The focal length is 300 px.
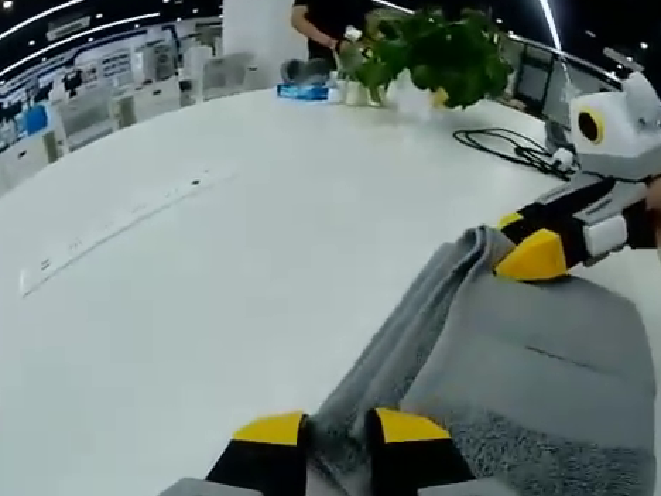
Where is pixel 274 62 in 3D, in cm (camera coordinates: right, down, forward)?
(-58.5, -186.6, 255.6)

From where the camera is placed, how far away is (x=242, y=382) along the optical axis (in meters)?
0.143

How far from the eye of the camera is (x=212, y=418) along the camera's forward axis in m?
0.125

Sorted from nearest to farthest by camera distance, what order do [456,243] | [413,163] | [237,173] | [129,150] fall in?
[456,243] → [237,173] → [413,163] → [129,150]

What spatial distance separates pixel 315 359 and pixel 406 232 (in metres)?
0.145

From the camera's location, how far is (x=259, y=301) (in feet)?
0.621

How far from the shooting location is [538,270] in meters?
0.161

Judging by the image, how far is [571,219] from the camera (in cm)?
15.2

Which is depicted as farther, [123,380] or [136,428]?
[123,380]

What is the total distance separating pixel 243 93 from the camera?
2.839 ft

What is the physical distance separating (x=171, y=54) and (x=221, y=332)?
138.30 inches

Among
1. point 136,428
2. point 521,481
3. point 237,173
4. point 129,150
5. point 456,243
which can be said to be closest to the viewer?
point 521,481

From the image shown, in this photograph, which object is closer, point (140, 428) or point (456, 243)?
point (140, 428)

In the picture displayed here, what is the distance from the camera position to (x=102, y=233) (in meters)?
0.251

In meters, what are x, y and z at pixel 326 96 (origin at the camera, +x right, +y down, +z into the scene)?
(-0.015, -0.405, 0.729)

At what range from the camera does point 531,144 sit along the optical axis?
62.7cm

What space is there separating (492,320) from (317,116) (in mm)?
551

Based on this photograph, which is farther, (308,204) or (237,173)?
(237,173)

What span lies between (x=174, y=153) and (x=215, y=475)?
478 millimetres

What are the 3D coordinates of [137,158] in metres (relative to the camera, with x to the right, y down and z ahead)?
(-0.334, -0.161, 0.424)

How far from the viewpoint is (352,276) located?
21.0 centimetres

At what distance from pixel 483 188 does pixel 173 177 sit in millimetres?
406

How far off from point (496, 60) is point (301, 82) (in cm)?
50.2
